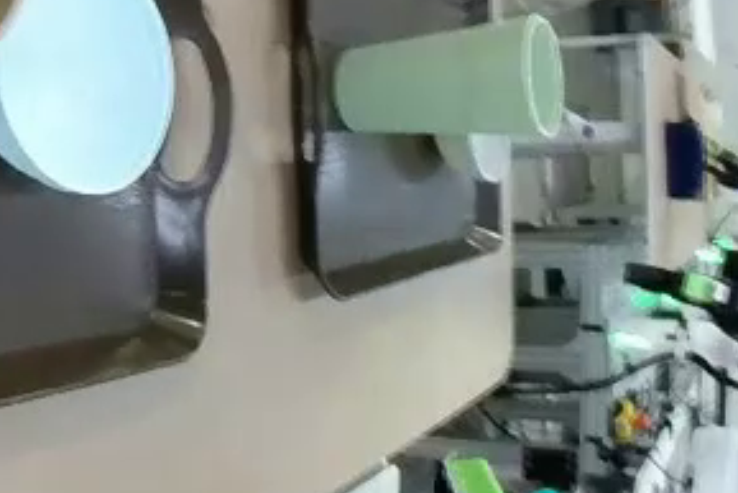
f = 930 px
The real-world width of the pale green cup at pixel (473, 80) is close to 2.8 in.
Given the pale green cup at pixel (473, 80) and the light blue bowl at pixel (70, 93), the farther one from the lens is the pale green cup.
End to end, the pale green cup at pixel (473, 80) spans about 6.9 in.
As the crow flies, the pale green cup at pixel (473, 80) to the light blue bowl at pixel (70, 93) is 13.0 in.
